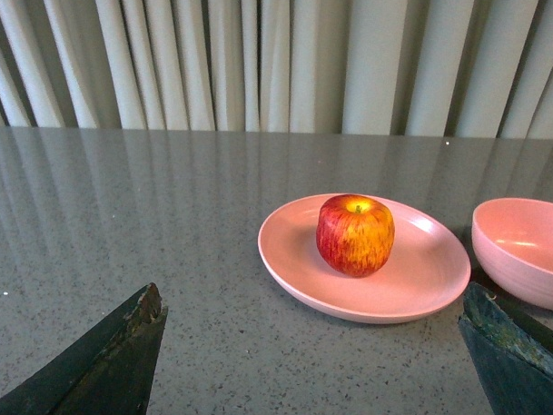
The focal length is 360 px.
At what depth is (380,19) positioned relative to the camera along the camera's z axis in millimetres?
614

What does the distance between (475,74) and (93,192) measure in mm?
678

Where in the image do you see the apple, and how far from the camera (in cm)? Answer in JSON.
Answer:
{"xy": [355, 235], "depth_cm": 29.6}

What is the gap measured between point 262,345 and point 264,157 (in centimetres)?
39.2

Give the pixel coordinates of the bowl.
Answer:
(520, 251)

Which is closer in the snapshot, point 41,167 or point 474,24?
point 41,167

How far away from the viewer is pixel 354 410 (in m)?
0.223

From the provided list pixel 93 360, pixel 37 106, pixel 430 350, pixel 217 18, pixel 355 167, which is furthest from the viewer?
pixel 37 106

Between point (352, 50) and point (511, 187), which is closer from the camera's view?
point (511, 187)

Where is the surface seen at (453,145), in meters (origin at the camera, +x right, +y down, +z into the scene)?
(0.335, -0.117, 0.687)

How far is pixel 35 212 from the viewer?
0.429 meters

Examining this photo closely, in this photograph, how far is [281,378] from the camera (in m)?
0.242

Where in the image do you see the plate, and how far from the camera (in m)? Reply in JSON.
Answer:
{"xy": [419, 275], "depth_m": 0.334}

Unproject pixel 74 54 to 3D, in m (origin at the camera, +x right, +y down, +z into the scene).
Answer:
(-0.375, -0.282, 0.664)

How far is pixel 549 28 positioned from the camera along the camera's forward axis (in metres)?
0.605

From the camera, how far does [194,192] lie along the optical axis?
0.487 metres

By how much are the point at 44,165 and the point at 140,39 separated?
0.901ft

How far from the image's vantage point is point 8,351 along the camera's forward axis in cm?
25.4

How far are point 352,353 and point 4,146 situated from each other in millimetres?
679

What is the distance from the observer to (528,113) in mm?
688
